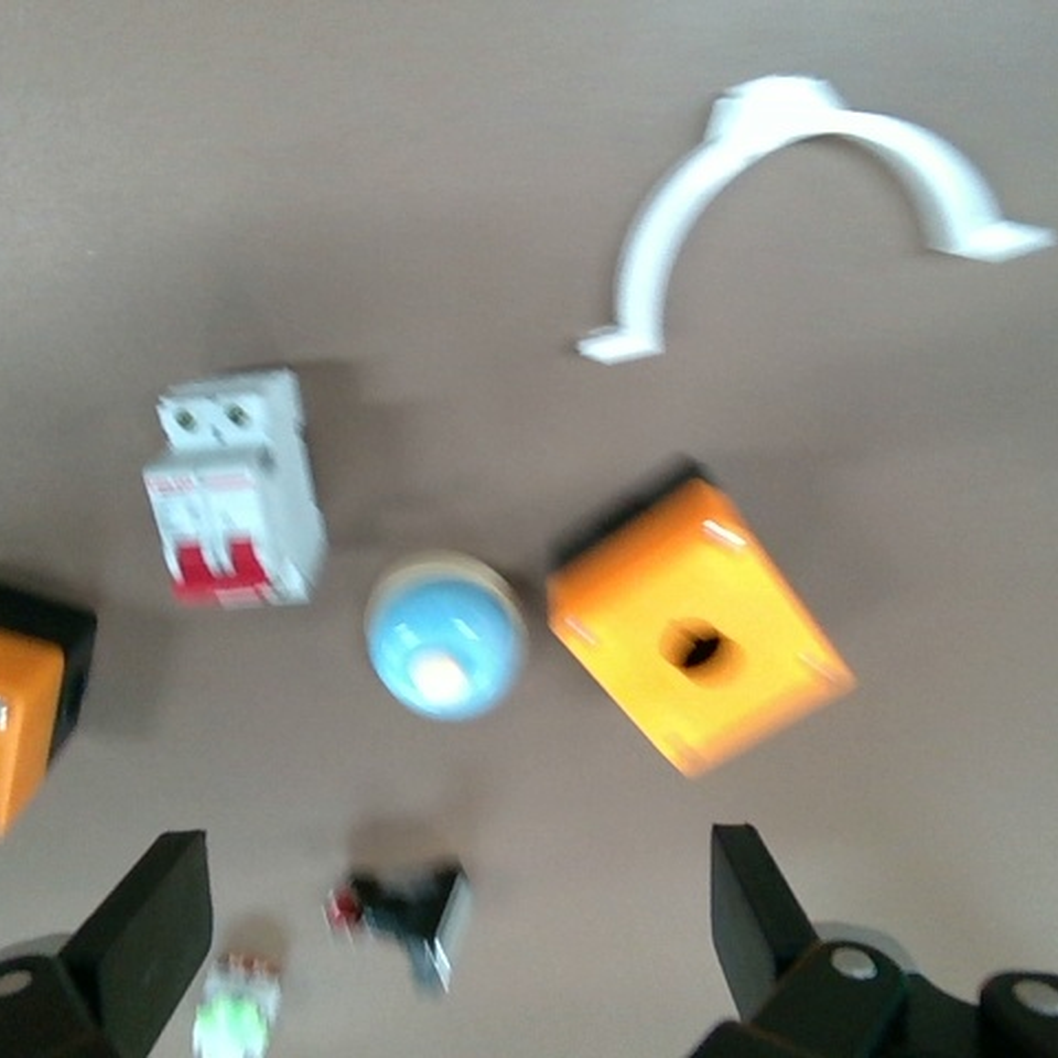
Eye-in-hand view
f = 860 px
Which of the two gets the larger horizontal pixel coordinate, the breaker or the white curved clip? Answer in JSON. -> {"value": "the white curved clip"}
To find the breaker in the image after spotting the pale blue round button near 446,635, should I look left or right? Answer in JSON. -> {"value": "left"}
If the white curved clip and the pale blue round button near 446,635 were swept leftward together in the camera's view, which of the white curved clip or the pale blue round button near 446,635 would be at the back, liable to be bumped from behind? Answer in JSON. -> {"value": "the white curved clip"}
